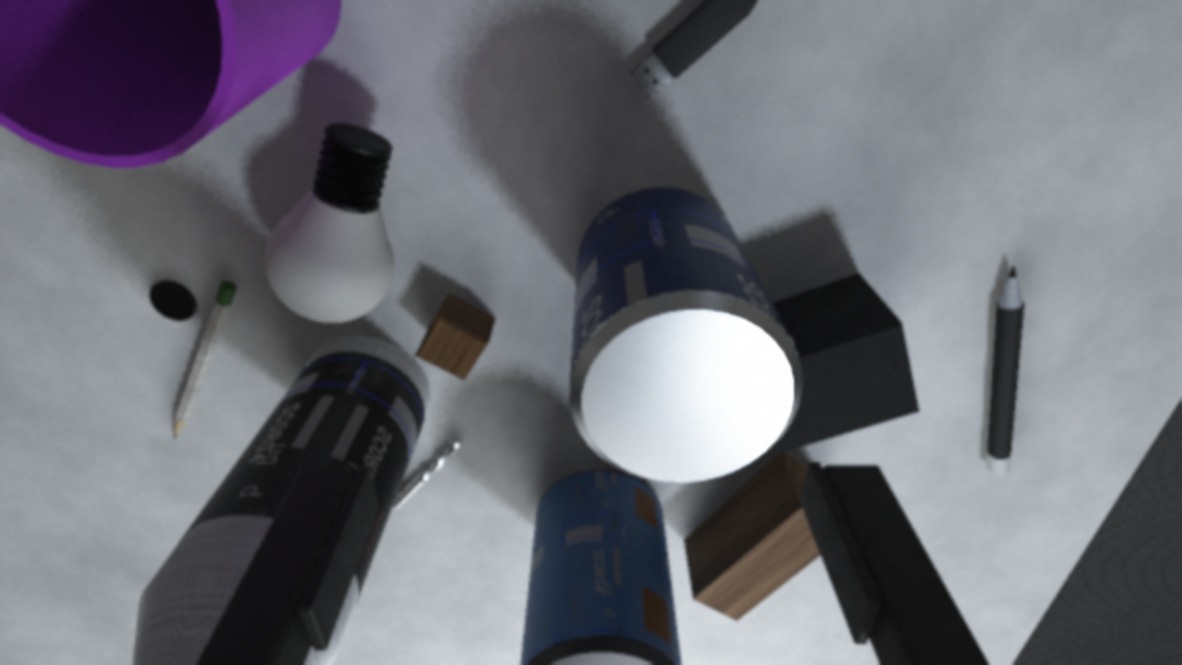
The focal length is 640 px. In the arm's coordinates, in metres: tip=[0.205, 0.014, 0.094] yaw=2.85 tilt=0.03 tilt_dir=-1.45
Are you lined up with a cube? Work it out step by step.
Cube: pixel (457, 337)
Spot straight below the gripper: (590, 344)
Error right in the picture ~ -0.061 m
Error up in the picture ~ -0.045 m
Picture right, in the arm's axes = (cos(yaw), sin(yaw)) = (cos(2.85), sin(2.85)) = (-0.958, 0.287)
Picture up, in the arm's axes = (-sin(yaw), cos(yaw)) = (-0.287, -0.958)
Move = error right * picture right + error up * picture up = -0.061 * (-0.958, 0.287) + (-0.045) * (-0.287, -0.958) = (0.071, 0.026) m
New position = tip + move = (0.205, 0.014) + (0.071, 0.026) = (0.276, 0.040) m
Length of the move = sqrt(0.071**2 + 0.026**2) = 0.076 m
Lined up (within 0.02 m)? 0.076 >= 0.02, so no
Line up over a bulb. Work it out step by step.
Bulb: pixel (337, 231)
Spot straight below the gripper: (590, 344)
Error right in the picture ~ -0.098 m
Error up in the picture ~ 0.011 m
Picture right, in the arm's axes = (cos(yaw), sin(yaw)) = (cos(2.85), sin(2.85)) = (-0.958, 0.287)
Picture up, in the arm's axes = (-sin(yaw), cos(yaw)) = (-0.287, -0.958)
Move = error right * picture right + error up * picture up = -0.098 * (-0.958, 0.287) + 0.011 * (-0.287, -0.958) = (0.091, -0.039) m
New position = tip + move = (0.205, 0.014) + (0.091, -0.039) = (0.296, -0.025) m
Length of the move = sqrt(0.091**2 + (-0.039)**2) = 0.099 m
Lined up before the move (within 0.02 m)? 0.099 >= 0.02, so no
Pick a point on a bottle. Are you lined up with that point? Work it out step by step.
Bottle: pixel (309, 427)
Spot straight below the gripper: (590, 344)
Error right in the picture ~ -0.113 m
Error up in the picture ~ -0.059 m
Picture right, in the arm's axes = (cos(yaw), sin(yaw)) = (cos(2.85), sin(2.85)) = (-0.958, 0.287)
Picture up, in the arm's axes = (-sin(yaw), cos(yaw)) = (-0.287, -0.958)
Move = error right * picture right + error up * picture up = -0.113 * (-0.958, 0.287) + (-0.059) * (-0.287, -0.958) = (0.125, 0.024) m
New position = tip + move = (0.205, 0.014) + (0.125, 0.024) = (0.330, 0.038) m
Length of the move = sqrt(0.125**2 + 0.024**2) = 0.127 m
Lined up (within 0.02 m)? 0.127 >= 0.02, so no
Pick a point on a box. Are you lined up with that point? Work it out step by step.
Box: pixel (844, 362)
Spot straight below the gripper: (590, 344)
Error right in the picture ~ 0.105 m
Error up in the picture ~ -0.044 m
Picture right, in the arm's axes = (cos(yaw), sin(yaw)) = (cos(2.85), sin(2.85)) = (-0.958, 0.287)
Picture up, in the arm's axes = (-sin(yaw), cos(yaw)) = (-0.287, -0.958)
Move = error right * picture right + error up * picture up = 0.105 * (-0.958, 0.287) + (-0.044) * (-0.287, -0.958) = (-0.088, 0.072) m
New position = tip + move = (0.205, 0.014) + (-0.088, 0.072) = (0.117, 0.086) m
Length of the move = sqrt((-0.088)**2 + 0.072**2) = 0.114 m
Lined up (within 0.02 m)? 0.114 >= 0.02, so no
